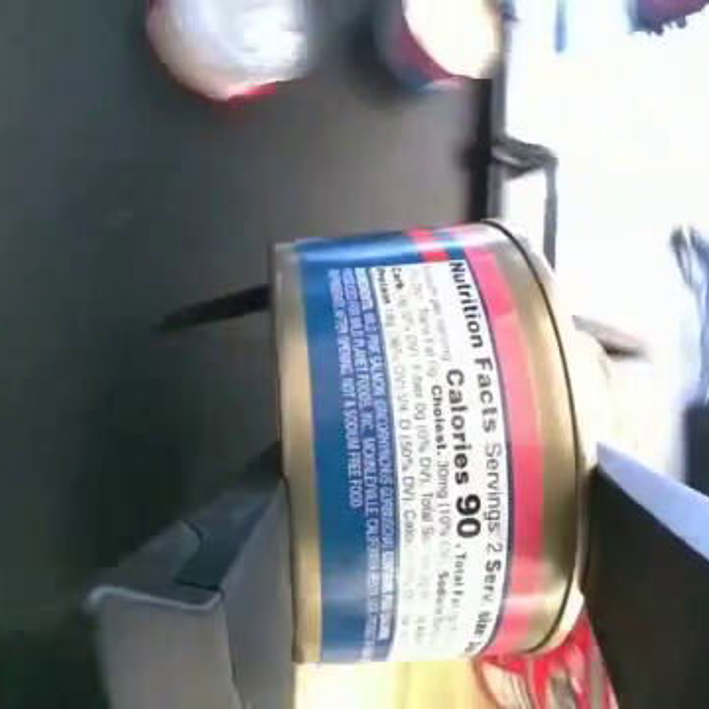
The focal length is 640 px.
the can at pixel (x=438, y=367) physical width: 43 mm
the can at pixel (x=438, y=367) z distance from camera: 88 mm
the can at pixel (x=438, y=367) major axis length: 67 mm
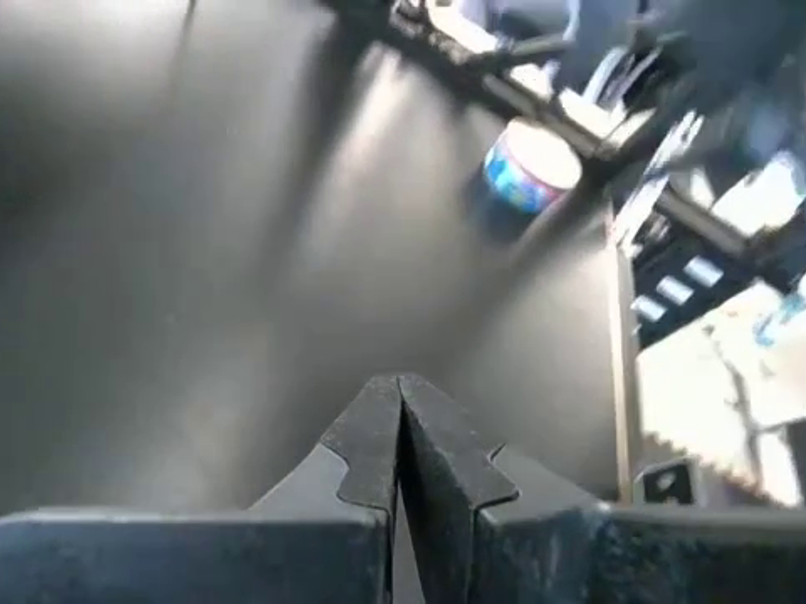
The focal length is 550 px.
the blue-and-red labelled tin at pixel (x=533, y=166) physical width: 79 mm
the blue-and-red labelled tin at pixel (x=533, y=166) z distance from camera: 497 mm
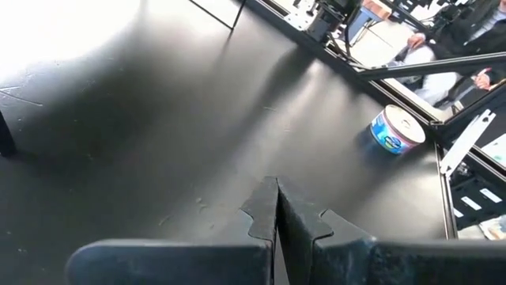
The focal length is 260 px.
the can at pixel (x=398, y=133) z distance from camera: 427 mm
